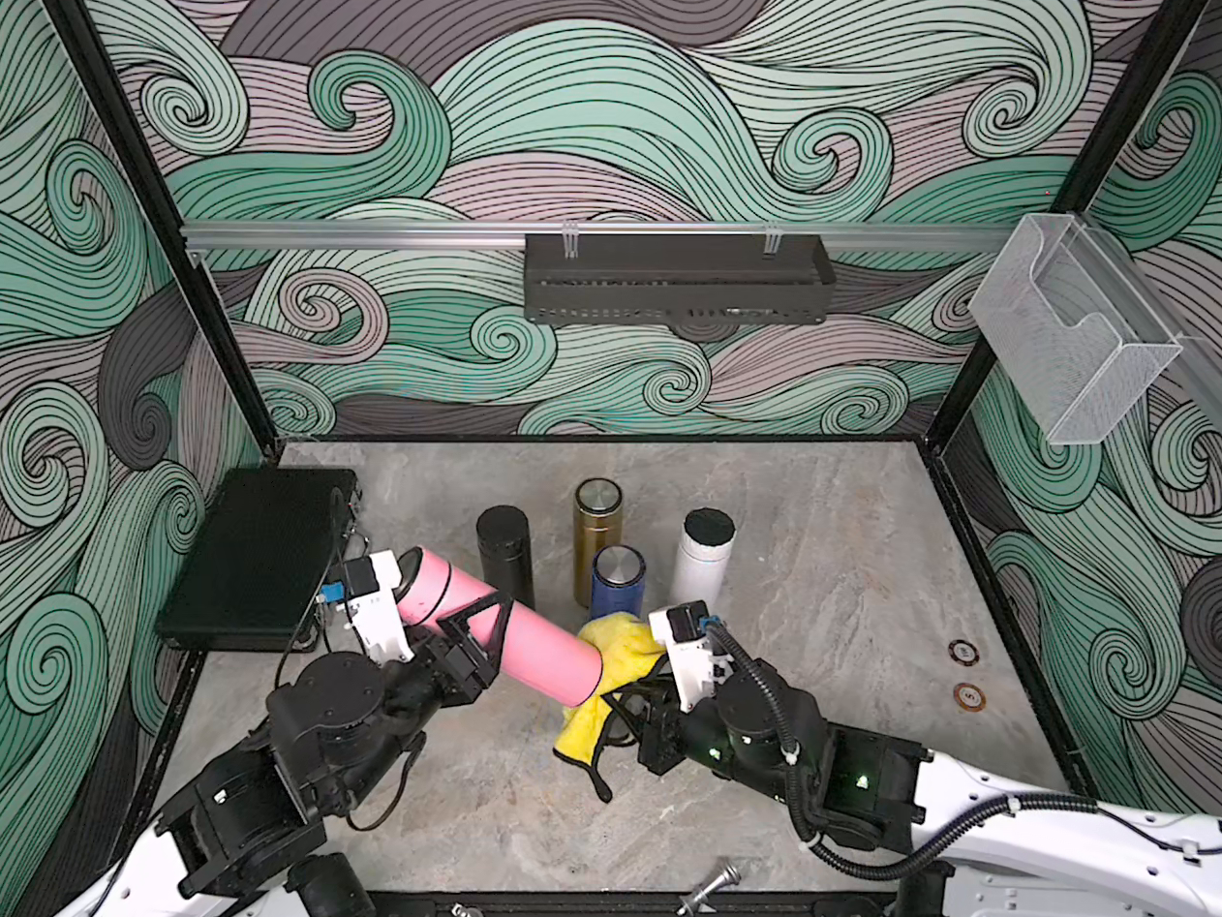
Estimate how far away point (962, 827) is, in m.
0.490
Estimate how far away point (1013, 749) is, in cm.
88.6
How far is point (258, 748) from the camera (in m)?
0.501
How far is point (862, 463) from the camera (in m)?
1.210
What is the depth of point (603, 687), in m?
0.673
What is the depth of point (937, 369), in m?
1.176
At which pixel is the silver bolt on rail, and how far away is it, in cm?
(700, 900), 76.5 cm
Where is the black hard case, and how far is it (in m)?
(240, 518), 1.053 m
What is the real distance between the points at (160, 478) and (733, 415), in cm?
90.7
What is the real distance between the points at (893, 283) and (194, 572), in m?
1.103
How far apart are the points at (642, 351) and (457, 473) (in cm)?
37.1
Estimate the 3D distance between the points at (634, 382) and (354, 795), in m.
0.852
